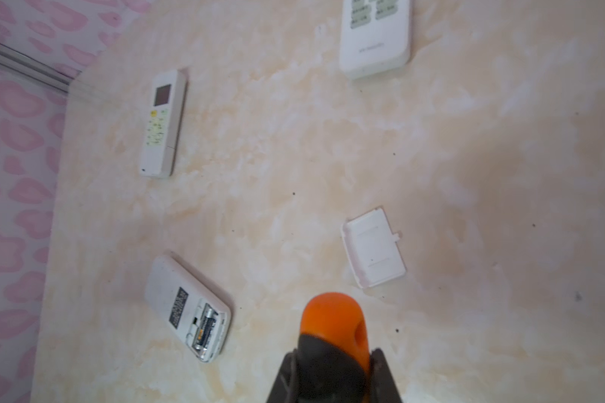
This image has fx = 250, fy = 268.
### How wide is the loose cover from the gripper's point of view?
roughly 4.2 centimeters

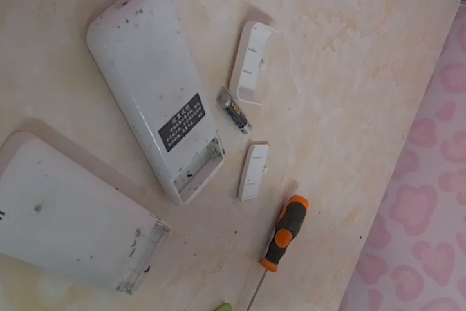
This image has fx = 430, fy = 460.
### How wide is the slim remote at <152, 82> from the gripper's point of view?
roughly 5.2 centimeters

